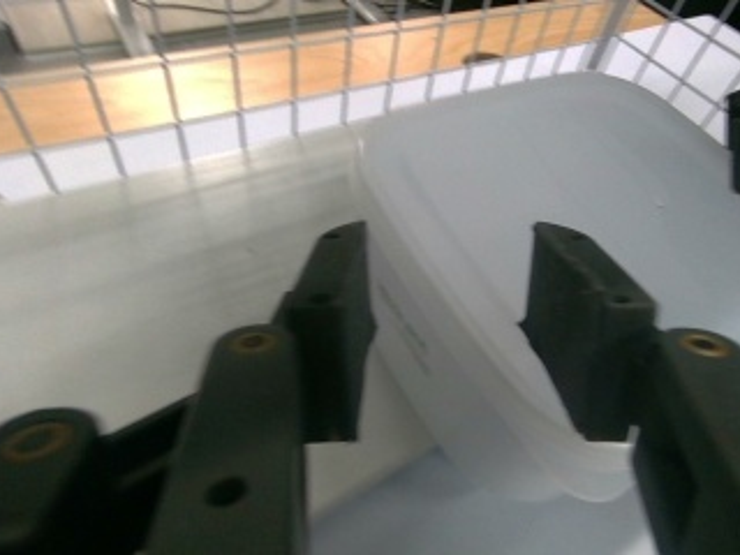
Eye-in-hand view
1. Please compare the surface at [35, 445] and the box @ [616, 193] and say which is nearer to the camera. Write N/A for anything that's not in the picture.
surface at [35, 445]
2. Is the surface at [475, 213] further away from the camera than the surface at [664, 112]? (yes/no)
no
